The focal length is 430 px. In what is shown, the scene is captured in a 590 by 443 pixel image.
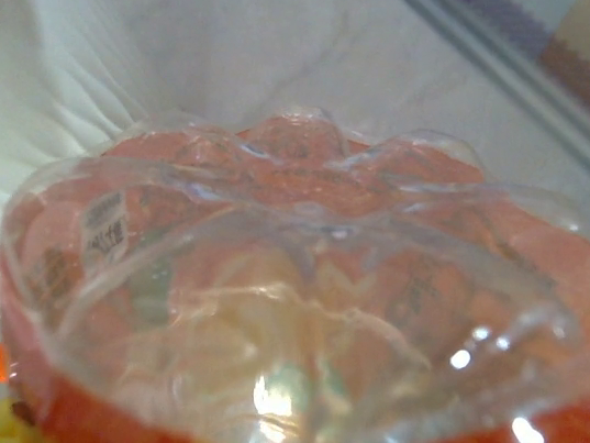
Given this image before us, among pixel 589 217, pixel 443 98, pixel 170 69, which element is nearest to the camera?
pixel 589 217

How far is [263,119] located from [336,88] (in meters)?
0.07

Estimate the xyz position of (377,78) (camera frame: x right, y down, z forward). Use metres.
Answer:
(0.070, -0.121, 0.366)

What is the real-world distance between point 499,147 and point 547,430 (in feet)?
1.01

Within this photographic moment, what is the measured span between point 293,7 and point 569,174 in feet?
0.89

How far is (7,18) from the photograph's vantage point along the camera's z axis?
0.465 feet

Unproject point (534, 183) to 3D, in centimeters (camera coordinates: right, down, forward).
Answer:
(17.7, -2.9, 32.4)

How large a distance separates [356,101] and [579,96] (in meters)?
0.18

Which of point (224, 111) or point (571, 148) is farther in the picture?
point (224, 111)

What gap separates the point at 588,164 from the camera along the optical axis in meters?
0.33

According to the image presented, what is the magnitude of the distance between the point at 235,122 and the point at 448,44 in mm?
193

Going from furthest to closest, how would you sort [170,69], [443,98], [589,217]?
[170,69] > [443,98] > [589,217]

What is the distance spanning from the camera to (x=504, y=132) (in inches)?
13.29

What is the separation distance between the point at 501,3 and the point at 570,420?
0.41m

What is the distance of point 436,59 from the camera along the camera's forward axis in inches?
14.25

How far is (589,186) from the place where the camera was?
1.045 feet

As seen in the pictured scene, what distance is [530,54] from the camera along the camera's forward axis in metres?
0.38

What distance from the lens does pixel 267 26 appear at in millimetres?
396

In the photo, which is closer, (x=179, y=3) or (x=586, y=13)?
(x=586, y=13)

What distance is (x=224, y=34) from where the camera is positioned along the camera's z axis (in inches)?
15.78

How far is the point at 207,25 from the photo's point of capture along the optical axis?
0.41 metres

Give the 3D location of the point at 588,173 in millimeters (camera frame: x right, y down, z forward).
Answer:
(215, -36, 322)

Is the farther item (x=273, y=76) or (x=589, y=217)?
(x=273, y=76)
